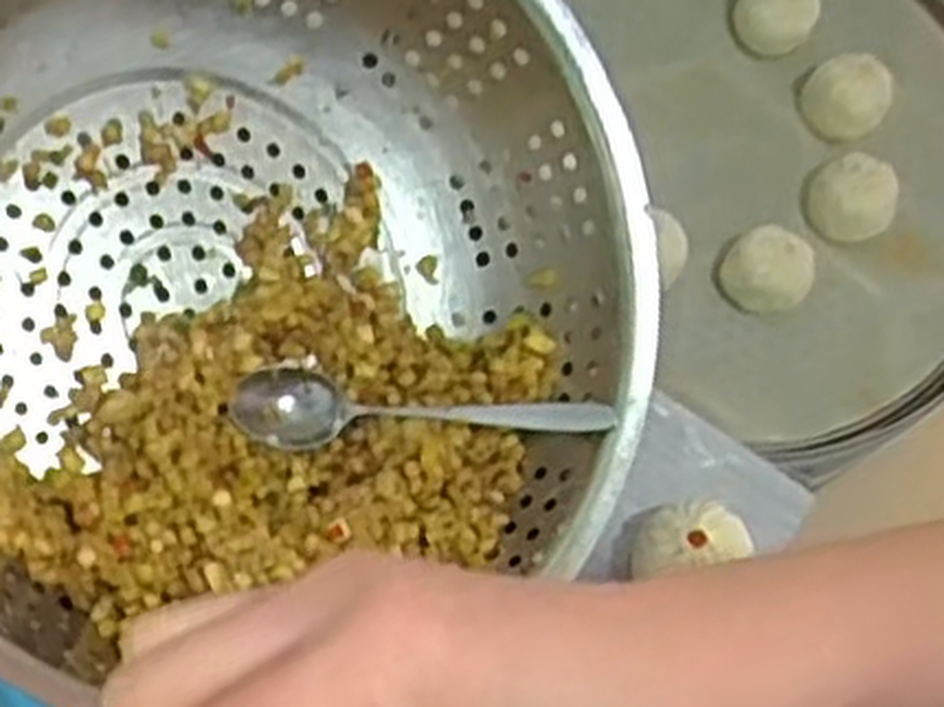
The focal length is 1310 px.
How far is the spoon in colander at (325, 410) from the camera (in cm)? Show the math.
Edge pixels: (228, 407), (615, 410)
Actual size ≈ 19.2 cm
Size in pixels = √((615 - 228)² + (410 - 407)²) = 387 px
Distance from the camera = focal length · actual size / size in pixels = 1310 · 19.2 / 387 = 65.0 cm
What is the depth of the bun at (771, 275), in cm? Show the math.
Edge pixels: (715, 270), (816, 269)
Actual size ≈ 8.0 cm
Size in pixels = √((816 - 715)² + (270 - 269)²) = 101 px
Distance from the camera = focal length · actual size / size in pixels = 1310 · 8.0 / 101 = 103.8 cm
